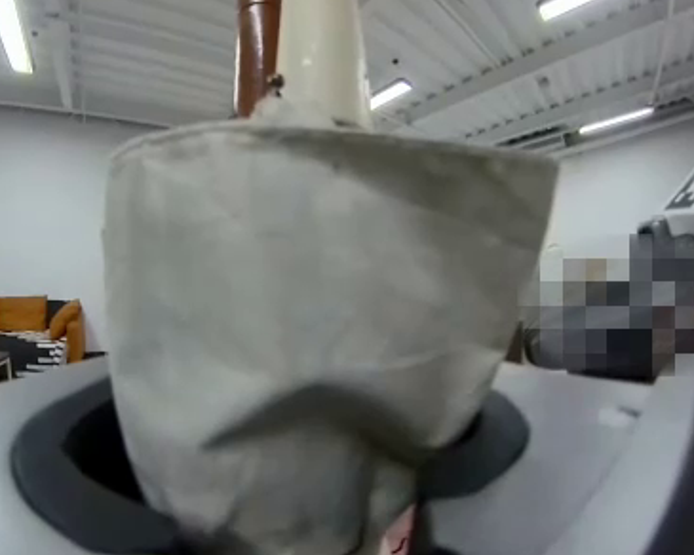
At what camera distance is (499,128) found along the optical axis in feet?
12.952

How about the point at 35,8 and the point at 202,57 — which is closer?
the point at 35,8

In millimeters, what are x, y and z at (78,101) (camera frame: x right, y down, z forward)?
(-2602, -1652, 1650)

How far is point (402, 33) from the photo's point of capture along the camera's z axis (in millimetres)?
1831

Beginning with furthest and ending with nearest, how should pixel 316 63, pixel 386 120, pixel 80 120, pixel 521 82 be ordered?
pixel 386 120, pixel 521 82, pixel 80 120, pixel 316 63

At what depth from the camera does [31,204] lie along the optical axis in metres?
1.563

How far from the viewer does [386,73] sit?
2389 mm

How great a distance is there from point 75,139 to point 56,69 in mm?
836

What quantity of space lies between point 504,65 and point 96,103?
14.105ft

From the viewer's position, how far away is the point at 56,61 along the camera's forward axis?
1036 millimetres

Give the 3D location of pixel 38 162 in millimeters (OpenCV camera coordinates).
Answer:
(-2870, -943, 1548)

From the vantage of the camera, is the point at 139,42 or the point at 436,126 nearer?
the point at 139,42

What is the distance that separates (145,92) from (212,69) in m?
0.823

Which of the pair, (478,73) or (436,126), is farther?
(436,126)

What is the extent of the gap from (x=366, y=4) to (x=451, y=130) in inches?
112.70

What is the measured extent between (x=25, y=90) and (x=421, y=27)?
12.463 feet

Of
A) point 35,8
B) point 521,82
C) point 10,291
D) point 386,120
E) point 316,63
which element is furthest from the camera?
point 386,120

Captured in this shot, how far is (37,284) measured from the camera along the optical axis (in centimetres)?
168.6

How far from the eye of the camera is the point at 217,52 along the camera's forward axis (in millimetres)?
1708

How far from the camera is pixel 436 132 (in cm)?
386.6

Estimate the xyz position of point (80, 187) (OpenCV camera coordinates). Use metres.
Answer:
(-2.539, -0.760, 1.895)

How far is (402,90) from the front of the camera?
2248mm

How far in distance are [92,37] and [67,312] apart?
91.41 inches
